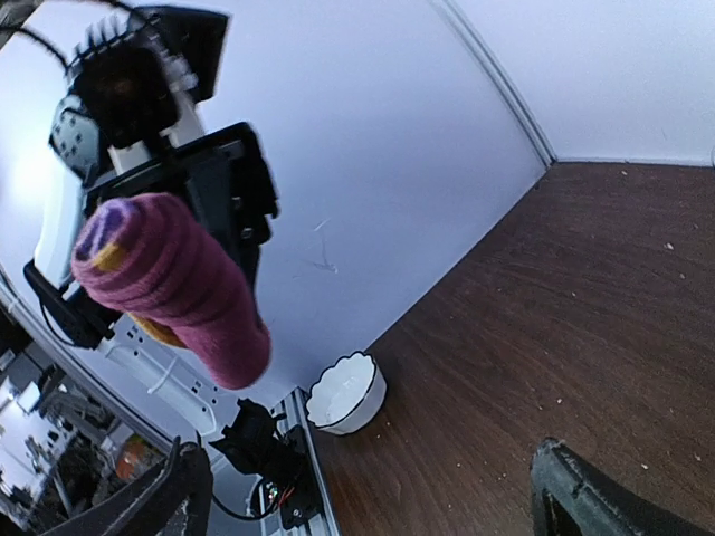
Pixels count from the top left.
Wrist camera view: which way, up or down, to aim the gripper at the roll near [168, 286]?
=> Up, in the camera frame.
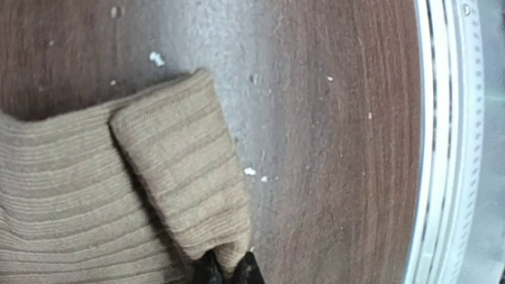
Wrist camera view: which way, up or down, to aim the gripper at the tan sock near [47, 217]?
=> Up, in the camera frame.
